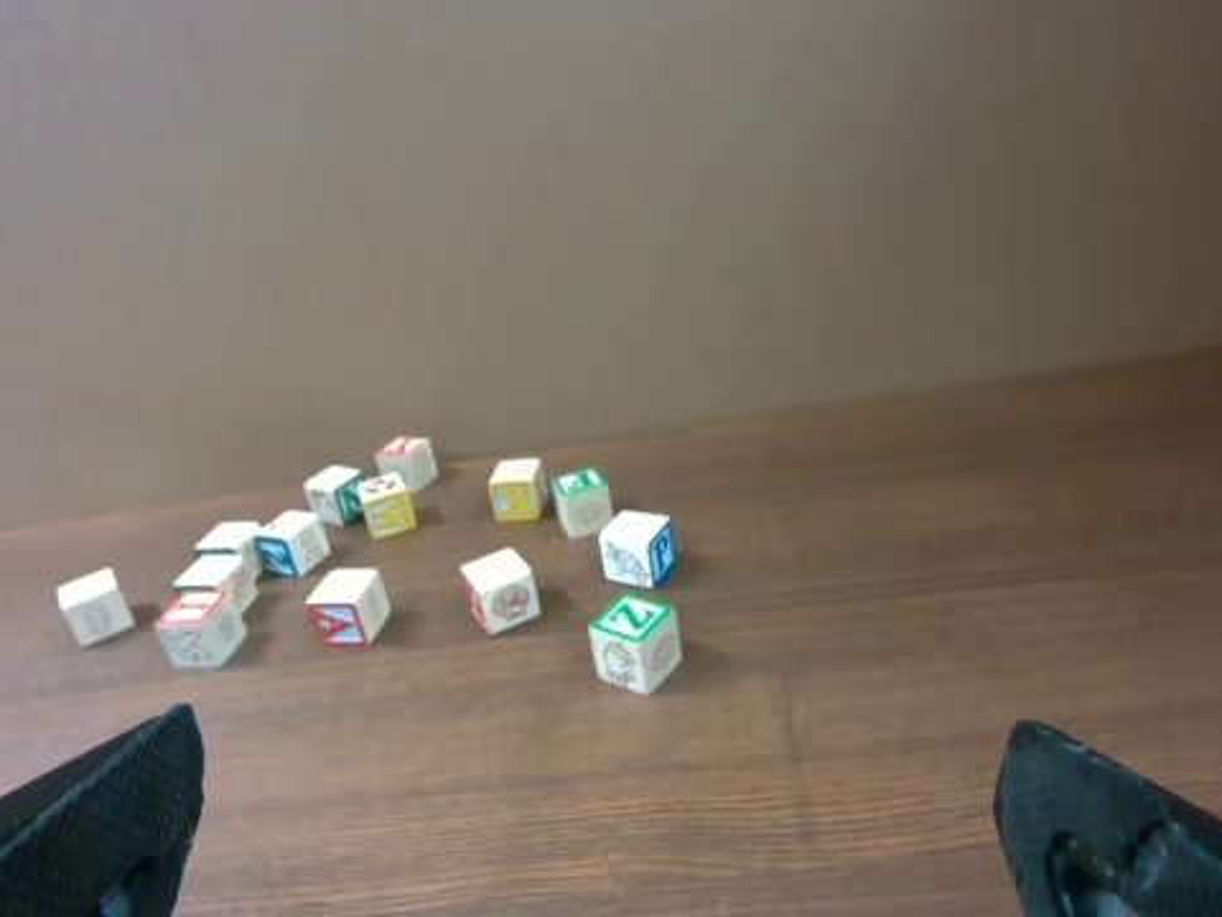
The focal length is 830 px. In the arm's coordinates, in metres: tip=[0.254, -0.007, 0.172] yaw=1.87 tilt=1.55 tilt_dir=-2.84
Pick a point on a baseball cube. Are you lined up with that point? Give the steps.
Baseball cube: at (635, 627)
Going straight down, the gripper lands: below the picture
Offset right in the picture: about -0.008 m
Offset up in the picture: about 0.232 m
Picture right, in the arm's axes = (cos(yaw), sin(yaw)) = (cos(1.87), sin(1.87)) = (-0.295, 0.956)
Picture up, in the arm's axes = (-sin(yaw), cos(yaw)) = (-0.956, -0.295)
Move = offset right * picture right + offset up * picture up = -0.008 * (-0.295, 0.956) + 0.232 * (-0.956, -0.295) = (-0.219, -0.076) m
Target = tip + move = (0.254, -0.007) + (-0.219, -0.076) = (0.035, -0.083) m
Length of the move = sqrt((-0.219)^2 + (-0.076)^2) = 0.232 m
Lined up (within 0.02 m)? 0.232 >= 0.02, so no
